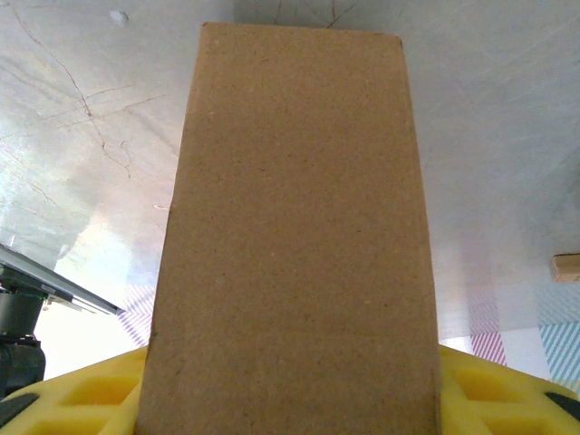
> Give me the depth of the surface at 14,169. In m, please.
The depth is 0.188 metres.
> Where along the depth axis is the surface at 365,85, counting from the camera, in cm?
Roughly 8.2 centimetres.
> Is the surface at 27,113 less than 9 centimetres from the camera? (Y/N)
N
